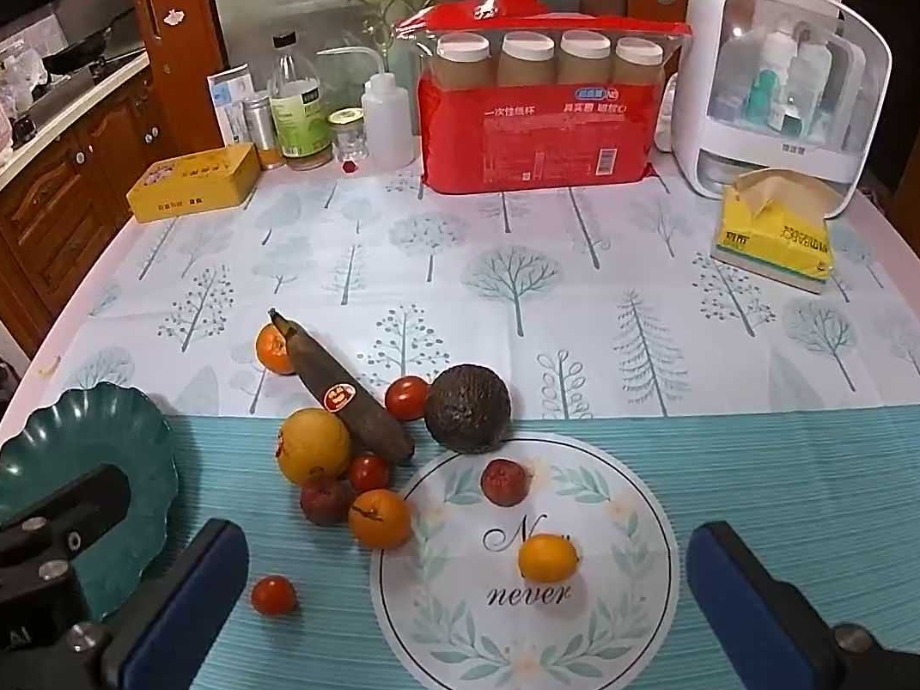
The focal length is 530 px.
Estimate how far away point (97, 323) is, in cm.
49.3
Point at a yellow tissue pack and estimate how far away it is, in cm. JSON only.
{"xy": [772, 230], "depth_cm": 46.7}
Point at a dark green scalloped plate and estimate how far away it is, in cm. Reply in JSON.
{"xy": [94, 424], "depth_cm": 38.8}
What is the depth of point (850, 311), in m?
0.46
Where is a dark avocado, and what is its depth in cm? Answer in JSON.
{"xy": [466, 405], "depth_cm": 34.2}
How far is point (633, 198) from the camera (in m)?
0.60
